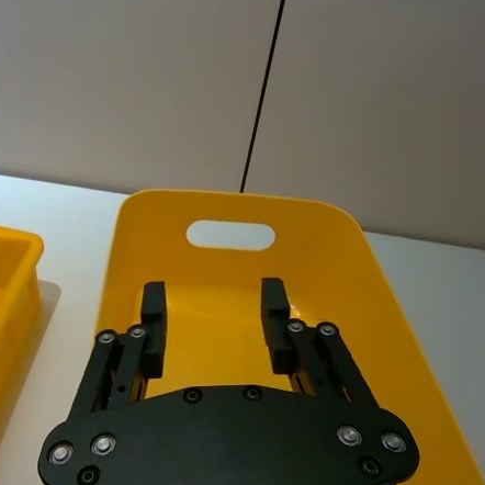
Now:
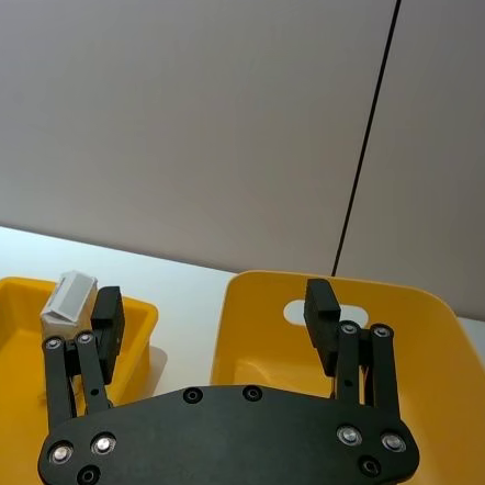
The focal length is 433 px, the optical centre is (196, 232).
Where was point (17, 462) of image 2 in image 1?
out of view
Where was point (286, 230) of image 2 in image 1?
[192, 146]
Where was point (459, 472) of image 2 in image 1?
hidden
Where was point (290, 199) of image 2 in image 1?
[194, 110]
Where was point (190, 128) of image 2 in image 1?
[73, 22]
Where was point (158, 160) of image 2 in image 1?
[38, 63]
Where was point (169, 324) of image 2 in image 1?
[63, 255]
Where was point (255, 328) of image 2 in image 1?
[157, 254]
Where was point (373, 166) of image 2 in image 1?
[283, 71]
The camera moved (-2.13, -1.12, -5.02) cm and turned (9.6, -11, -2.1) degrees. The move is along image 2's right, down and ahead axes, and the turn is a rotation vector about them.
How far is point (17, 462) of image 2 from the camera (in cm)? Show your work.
Same point in image 1: out of view, so can't triangulate
Estimated depth: about 36.2 cm
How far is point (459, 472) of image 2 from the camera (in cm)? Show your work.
Same point in image 1: hidden, so can't triangulate
Estimated depth: about 32.7 cm
